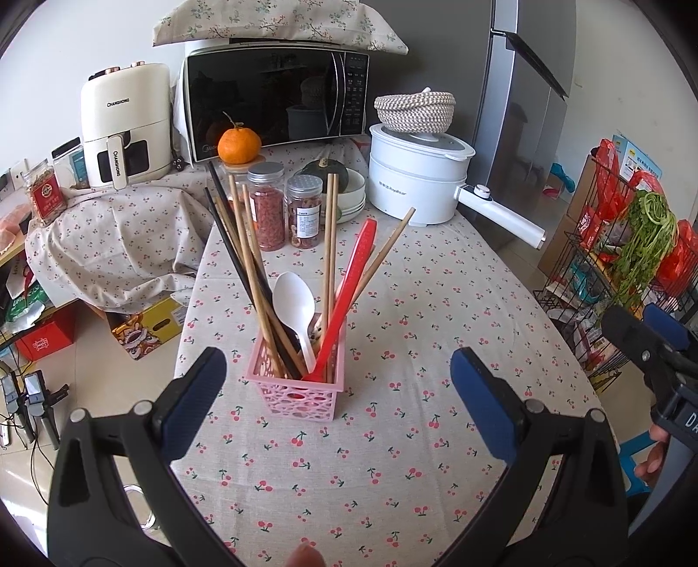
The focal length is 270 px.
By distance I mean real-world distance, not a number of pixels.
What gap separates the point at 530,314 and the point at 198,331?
20.85 inches

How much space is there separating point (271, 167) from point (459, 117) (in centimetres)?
53.5

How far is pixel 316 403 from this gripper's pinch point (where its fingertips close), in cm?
12.1

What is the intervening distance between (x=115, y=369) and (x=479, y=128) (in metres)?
1.193

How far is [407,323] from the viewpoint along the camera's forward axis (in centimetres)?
36.6

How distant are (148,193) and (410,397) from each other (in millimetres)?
623

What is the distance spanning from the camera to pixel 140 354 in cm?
57.2

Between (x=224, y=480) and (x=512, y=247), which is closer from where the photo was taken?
(x=224, y=480)

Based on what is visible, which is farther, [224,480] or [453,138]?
[453,138]

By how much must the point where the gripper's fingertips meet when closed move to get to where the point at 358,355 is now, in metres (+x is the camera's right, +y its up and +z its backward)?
(0.027, -0.066, -0.193)

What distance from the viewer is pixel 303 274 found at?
1.398 feet

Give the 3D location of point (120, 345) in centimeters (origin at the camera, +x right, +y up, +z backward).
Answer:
(-65.7, -21.6, -59.5)

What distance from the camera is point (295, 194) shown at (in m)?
0.404

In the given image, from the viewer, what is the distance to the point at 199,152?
47.0 centimetres

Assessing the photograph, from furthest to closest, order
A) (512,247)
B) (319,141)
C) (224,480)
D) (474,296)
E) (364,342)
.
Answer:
(512,247) → (319,141) → (474,296) → (364,342) → (224,480)

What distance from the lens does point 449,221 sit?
0.582 meters

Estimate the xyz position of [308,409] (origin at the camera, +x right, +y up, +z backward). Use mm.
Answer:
(-28, -131, -235)

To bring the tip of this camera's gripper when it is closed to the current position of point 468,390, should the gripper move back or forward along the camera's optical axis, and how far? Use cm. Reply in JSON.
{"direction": "back", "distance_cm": 4.3}

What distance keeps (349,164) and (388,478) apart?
765 millimetres

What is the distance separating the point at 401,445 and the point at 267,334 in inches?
7.18

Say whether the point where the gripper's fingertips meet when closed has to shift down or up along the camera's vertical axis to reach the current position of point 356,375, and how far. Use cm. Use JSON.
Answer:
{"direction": "down", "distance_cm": 8.5}

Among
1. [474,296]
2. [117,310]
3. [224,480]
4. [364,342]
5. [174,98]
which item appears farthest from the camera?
[117,310]

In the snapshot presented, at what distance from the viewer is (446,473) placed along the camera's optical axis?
206 mm

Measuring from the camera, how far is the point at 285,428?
246 mm

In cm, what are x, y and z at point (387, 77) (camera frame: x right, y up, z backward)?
(16.5, 64.5, -69.3)

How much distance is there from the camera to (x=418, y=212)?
527 mm
